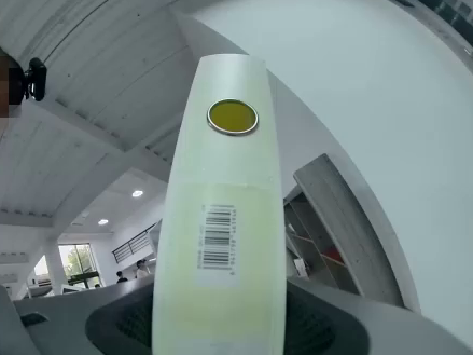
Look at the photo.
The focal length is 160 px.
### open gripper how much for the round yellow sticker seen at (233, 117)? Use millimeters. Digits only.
33

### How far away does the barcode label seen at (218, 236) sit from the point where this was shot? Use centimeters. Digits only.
7.6

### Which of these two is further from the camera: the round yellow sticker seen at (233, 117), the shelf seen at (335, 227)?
shelf

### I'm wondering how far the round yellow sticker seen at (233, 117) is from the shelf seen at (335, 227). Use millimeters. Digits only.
492

